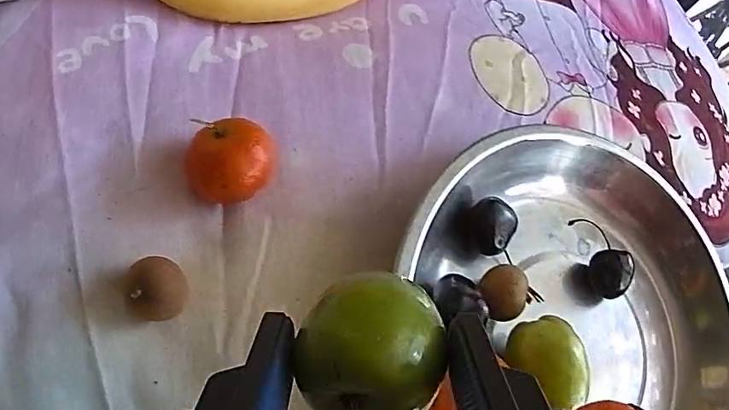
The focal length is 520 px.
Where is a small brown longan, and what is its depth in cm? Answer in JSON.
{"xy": [157, 287], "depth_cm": 17.7}
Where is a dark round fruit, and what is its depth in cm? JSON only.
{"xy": [489, 218], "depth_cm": 24.2}
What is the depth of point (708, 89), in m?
0.413
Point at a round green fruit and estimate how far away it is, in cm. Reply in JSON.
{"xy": [370, 345], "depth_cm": 10.6}
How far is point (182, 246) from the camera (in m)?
0.203
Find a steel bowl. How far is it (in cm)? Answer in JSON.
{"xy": [665, 348], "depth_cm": 26.9}
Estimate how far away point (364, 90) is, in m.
0.265
